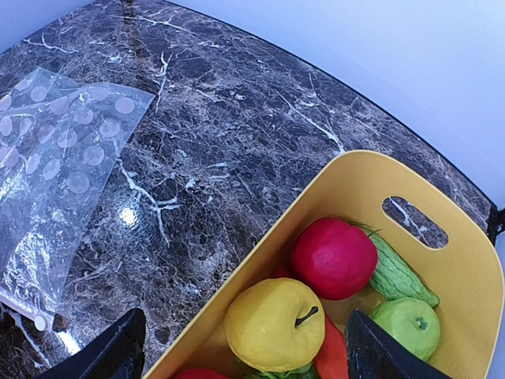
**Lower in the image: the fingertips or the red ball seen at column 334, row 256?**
the fingertips

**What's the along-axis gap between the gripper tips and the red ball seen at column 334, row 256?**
9.8 centimetres

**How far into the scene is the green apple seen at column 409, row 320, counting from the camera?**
18.2 centimetres

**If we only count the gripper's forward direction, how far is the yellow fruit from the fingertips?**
4.9 centimetres

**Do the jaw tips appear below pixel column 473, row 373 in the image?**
no

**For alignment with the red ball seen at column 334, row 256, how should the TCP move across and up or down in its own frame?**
right by 7.0 centimetres and down by 4.7 centimetres

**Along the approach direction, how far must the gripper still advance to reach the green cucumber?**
10.9 centimetres

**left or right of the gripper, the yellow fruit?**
right

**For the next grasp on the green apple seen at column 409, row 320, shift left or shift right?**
right

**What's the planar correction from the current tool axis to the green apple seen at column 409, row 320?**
right by 13.8 centimetres and down by 9.1 centimetres

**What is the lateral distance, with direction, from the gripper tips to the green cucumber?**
right by 14.6 centimetres

